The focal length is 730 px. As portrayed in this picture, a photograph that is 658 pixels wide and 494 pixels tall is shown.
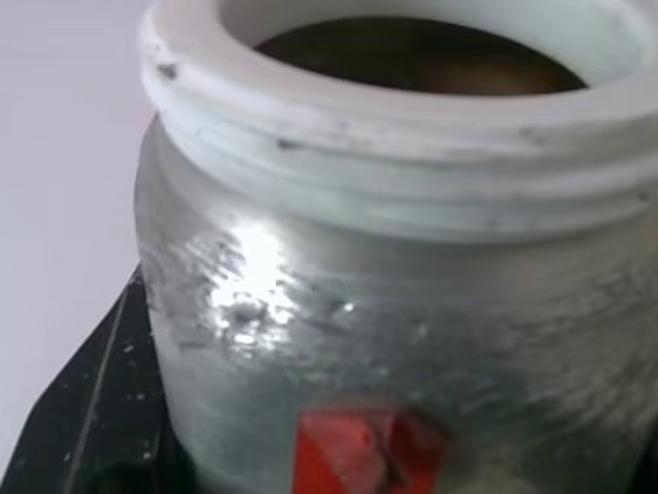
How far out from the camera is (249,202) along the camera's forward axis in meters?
0.053

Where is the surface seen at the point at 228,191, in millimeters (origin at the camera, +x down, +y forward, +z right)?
(-4, 54, -8)

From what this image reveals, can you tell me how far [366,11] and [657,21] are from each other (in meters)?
0.024

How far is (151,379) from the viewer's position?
6.6cm

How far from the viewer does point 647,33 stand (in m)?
0.058

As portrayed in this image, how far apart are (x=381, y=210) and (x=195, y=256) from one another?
15 millimetres

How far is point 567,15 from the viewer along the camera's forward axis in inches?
2.47

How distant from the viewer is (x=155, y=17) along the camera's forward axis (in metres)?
0.056

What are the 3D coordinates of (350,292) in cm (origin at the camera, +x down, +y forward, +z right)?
(0.3, 5.3, 0.1)

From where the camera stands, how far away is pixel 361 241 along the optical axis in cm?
5.2

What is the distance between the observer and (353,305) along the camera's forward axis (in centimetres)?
5.3

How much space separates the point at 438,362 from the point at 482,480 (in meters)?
0.011

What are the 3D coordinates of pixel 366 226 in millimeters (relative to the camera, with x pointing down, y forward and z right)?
(-1, 52, 3)

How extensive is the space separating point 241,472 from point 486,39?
4.4cm

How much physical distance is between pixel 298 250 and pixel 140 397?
0.87 inches

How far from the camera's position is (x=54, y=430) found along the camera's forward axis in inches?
2.40

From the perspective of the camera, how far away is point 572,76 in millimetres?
65
